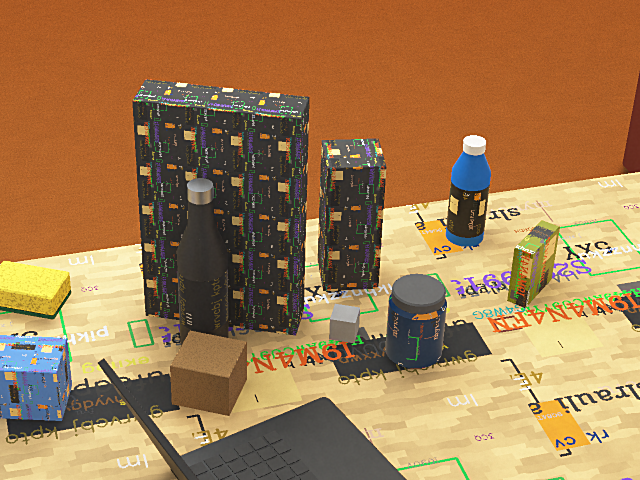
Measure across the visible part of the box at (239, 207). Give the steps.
Physical span: about 20.0 cm
Edges: (139, 205), (306, 209)
Apparent span = sqrt((306 - 139)^2 + (209 - 205)^2) = 167 px
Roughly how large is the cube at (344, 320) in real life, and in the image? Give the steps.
Physical span: about 4.2 cm
Edges: (342, 340), (346, 306)
Apparent span = sqrt((346 - 342)^2 + (340 - 306)^2) = 34 px
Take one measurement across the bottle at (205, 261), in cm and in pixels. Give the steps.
Physical span: about 5.9 cm
Edges: (177, 262), (227, 261)
Apparent span = sqrt((227 - 177)^2 + (262 - 261)^2) = 50 px
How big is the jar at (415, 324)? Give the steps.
Physical span: about 11.5 cm
Edges: (412, 368), (419, 274)
Apparent span = sqrt((419 - 412)^2 + (368 - 274)^2) = 94 px
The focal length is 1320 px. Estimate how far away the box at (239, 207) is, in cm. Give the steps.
Distance = focal length * physical span / apparent span = 1320 * 20.0 / 167 = 158.1 cm
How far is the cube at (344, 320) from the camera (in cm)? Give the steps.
Distance = focal length * physical span / apparent span = 1320 * 4.2 / 34 = 163.1 cm
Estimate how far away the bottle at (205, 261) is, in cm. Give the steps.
Distance = focal length * physical span / apparent span = 1320 * 5.9 / 50 = 155.8 cm
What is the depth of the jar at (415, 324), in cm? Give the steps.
Distance = focal length * physical span / apparent span = 1320 * 11.5 / 94 = 161.5 cm
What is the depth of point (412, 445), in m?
1.50
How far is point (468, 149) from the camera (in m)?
1.75
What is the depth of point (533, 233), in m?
1.70
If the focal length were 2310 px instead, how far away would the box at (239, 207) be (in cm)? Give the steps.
Distance = focal length * physical span / apparent span = 2310 * 20.0 / 167 = 276.6 cm
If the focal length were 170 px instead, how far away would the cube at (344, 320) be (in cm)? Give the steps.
Distance = focal length * physical span / apparent span = 170 * 4.2 / 34 = 21.0 cm
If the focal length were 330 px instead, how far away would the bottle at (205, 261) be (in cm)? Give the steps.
Distance = focal length * physical span / apparent span = 330 * 5.9 / 50 = 38.9 cm
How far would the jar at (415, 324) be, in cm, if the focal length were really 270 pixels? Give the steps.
Distance = focal length * physical span / apparent span = 270 * 11.5 / 94 = 33.0 cm
